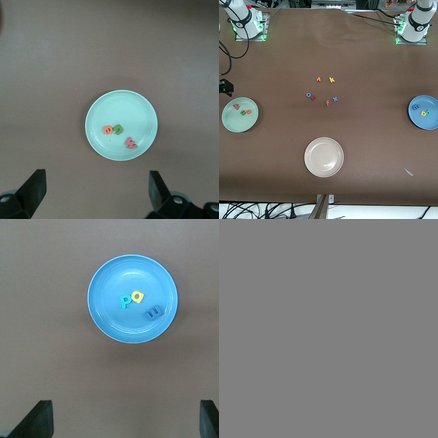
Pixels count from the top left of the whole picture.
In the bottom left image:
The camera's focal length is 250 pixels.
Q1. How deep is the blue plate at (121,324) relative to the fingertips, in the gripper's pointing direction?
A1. around 412 millimeters

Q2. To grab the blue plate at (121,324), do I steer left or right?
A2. left

